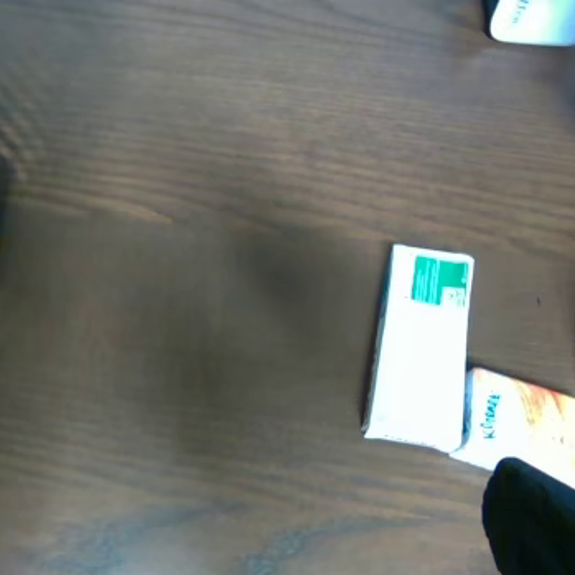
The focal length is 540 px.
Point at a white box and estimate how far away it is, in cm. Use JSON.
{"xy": [414, 417], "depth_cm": 30.0}
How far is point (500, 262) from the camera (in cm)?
36.8
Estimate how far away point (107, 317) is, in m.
0.348
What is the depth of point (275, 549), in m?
0.297
